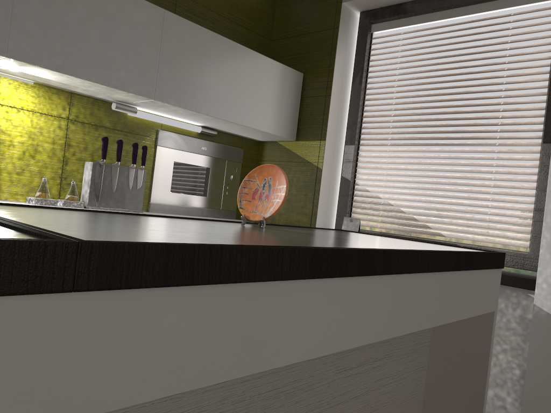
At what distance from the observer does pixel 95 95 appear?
7.62 ft

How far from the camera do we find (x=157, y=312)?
23.0 inches

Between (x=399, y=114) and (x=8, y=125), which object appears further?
(x=399, y=114)

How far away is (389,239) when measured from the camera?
1656mm

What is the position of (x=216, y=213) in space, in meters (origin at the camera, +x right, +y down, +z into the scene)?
(-0.38, 0.04, 3.02)

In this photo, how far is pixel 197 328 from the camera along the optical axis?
0.63 metres

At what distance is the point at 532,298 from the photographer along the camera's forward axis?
2.09 meters

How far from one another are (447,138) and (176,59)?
1.48 metres

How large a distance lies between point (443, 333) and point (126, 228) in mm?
1291

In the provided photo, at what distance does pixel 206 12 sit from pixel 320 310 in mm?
2463

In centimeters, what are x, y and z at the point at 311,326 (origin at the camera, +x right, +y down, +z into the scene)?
(6, 21, 82)

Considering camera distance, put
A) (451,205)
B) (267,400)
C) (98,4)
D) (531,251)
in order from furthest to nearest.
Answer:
(451,205) → (531,251) → (98,4) → (267,400)

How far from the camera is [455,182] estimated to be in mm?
2555

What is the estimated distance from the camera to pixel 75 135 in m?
2.33

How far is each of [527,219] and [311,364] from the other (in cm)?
1270

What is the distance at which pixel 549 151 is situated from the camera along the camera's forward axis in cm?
223

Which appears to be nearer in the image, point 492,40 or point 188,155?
point 188,155

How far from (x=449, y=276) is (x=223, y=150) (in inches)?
78.6

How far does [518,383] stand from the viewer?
2.10m

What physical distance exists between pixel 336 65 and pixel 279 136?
21.9 inches

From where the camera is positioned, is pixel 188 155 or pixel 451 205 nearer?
pixel 188 155

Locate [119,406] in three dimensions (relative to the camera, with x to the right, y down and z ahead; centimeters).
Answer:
(-18, 23, 56)

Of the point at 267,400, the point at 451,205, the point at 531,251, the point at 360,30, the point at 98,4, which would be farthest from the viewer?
the point at 451,205
